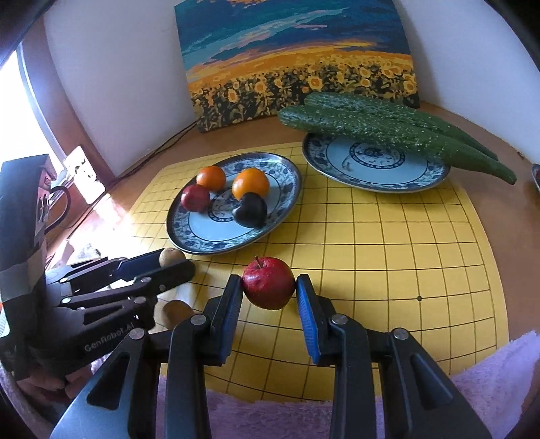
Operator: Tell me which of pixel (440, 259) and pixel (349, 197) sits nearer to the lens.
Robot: Pixel (440, 259).
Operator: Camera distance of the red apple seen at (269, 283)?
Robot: 0.11 m.
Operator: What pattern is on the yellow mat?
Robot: The yellow mat has a grid of dark lines forming squares.
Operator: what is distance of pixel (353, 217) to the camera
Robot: 0.16 m.
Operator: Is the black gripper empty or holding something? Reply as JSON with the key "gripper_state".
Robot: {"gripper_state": "holding something"}
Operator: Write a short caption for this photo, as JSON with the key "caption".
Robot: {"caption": "Fruit and long green cucumbers on a table with a painting behind"}
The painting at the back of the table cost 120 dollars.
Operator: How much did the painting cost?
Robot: The painting cost 120 dollars.
